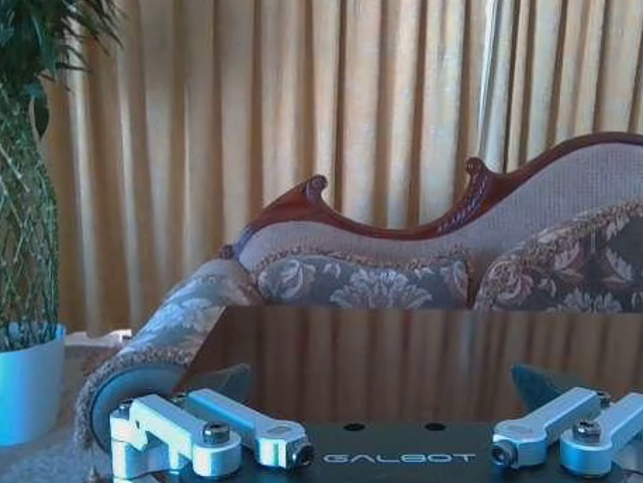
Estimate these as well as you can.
<question>Okay, how far behind the spot at pixel (550, 358) does the spot at pixel (612, 62) sit? Use cm.</question>
<answer>about 175cm</answer>
<question>how far away is the spot at pixel (608, 259) from the camera in this shot
Use cm.</question>
<answer>about 170cm</answer>
<question>Relative to the camera, is the spot at pixel (505, 265) nearer than the spot at pixel (389, 217)?</question>
<answer>yes</answer>
<question>I'd like the distance from the camera to the spot at pixel (310, 171). Use cm.</question>
<answer>about 248cm</answer>
<question>Could you estimate how far the spot at pixel (272, 16) is from the camera? Use cm.</question>
<answer>about 237cm</answer>
<question>Distance of the spot at pixel (550, 358) relative to the spot at pixel (505, 265)? Use cm.</question>
<answer>about 113cm</answer>
<question>The spot at pixel (608, 259) is how far from the spot at pixel (310, 171)? Use cm.</question>
<answer>about 129cm</answer>
<question>how far apart the spot at pixel (272, 16) and the spot at pixel (612, 62)
Use cm.</question>
<answer>about 152cm</answer>
